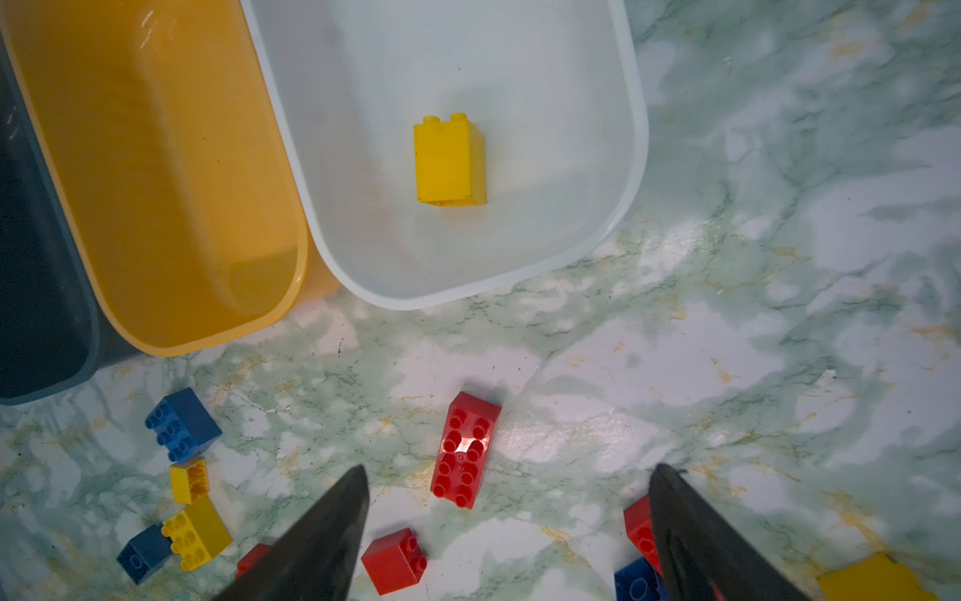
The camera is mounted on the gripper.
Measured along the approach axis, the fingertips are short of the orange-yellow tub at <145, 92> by 22 centimetres.
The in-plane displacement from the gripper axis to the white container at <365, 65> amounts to 9 centimetres to the left and 11 centimetres up.
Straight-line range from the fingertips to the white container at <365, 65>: 24 centimetres.
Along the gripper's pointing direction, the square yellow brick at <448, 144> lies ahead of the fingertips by 13 centimetres.
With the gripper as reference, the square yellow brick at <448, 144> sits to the left.
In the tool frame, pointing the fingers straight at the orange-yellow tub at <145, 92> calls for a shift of 26 centimetres to the left and 10 centimetres up.
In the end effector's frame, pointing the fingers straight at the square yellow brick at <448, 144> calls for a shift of 3 centimetres to the left and 7 centimetres up.
